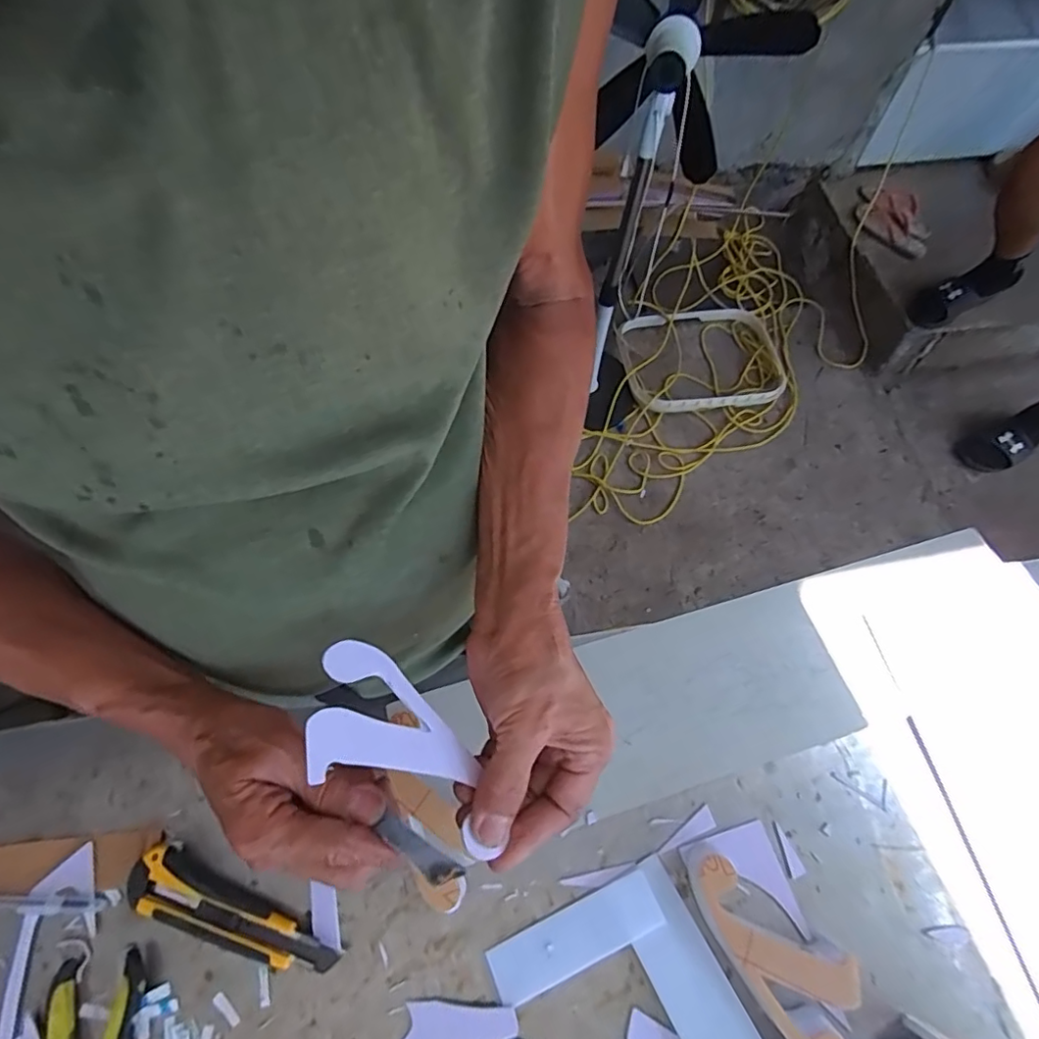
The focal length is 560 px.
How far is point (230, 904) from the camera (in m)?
0.407
